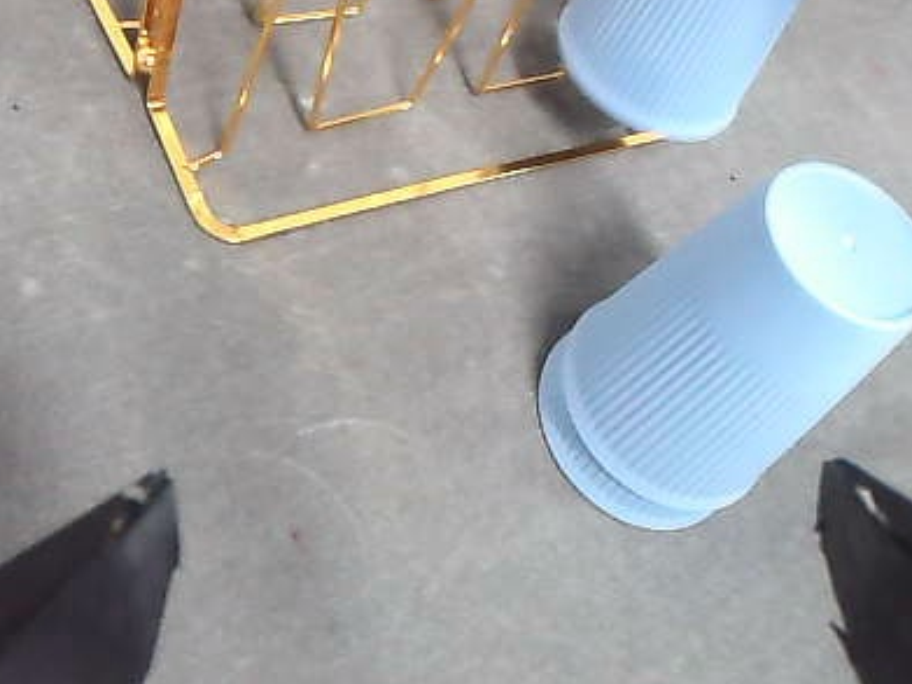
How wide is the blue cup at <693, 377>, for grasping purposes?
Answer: Just about 6.9 centimeters.
